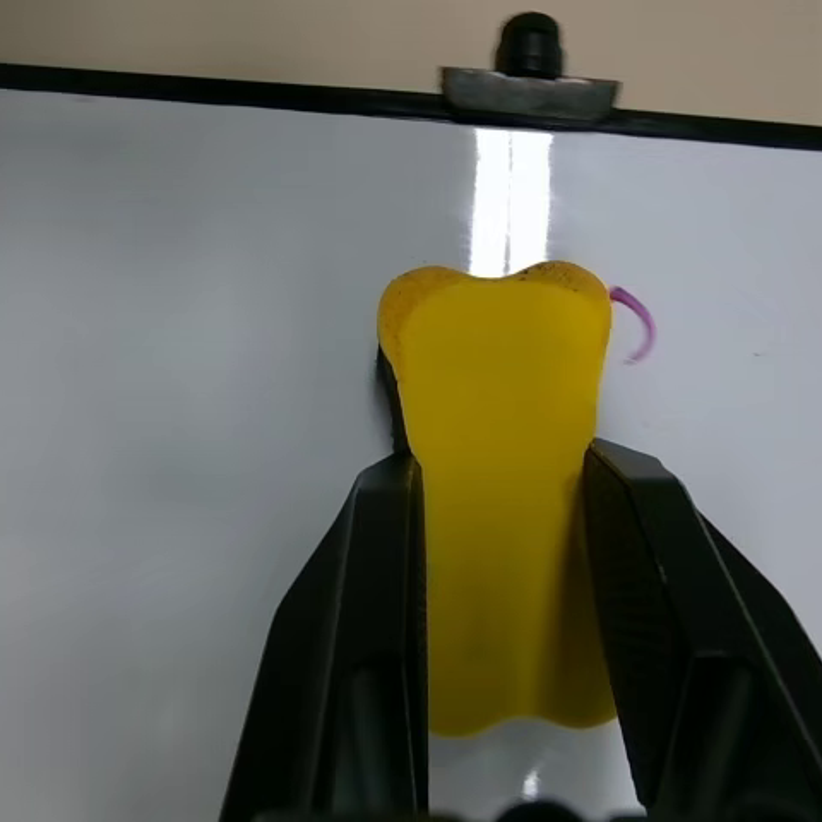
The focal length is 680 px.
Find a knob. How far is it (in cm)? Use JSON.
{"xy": [528, 43], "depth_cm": 12.0}
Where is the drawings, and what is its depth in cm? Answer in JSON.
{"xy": [649, 327], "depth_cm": 12.3}
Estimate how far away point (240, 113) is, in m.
0.120
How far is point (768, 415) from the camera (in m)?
0.122
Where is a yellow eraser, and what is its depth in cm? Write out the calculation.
Position in the image: (497, 464)
Endpoints: (493, 279), (511, 718)
Size in pixels = √((511 - 493)² + (718 - 279)²) = 439 px
True size ≈ 6.2 cm
Distance = focal length × true size / size in pixels = 680 × 6.2 / 439 = 9.6 cm
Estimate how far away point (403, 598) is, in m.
0.066
